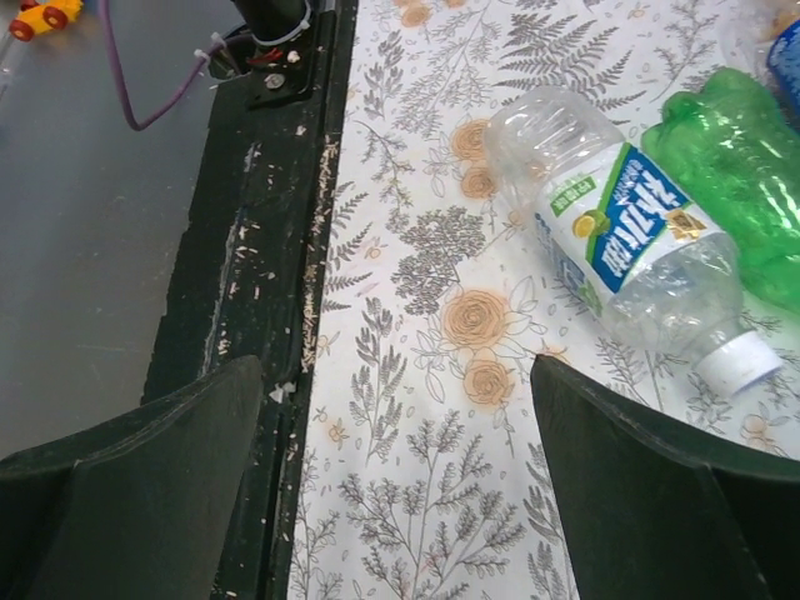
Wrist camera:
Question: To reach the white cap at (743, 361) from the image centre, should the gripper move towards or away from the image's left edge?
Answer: Away from

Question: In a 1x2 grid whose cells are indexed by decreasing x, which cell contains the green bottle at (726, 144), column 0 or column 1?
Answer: Column 0

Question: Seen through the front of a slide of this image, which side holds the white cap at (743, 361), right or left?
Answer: Right

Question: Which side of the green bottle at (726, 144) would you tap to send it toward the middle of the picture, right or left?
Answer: Right

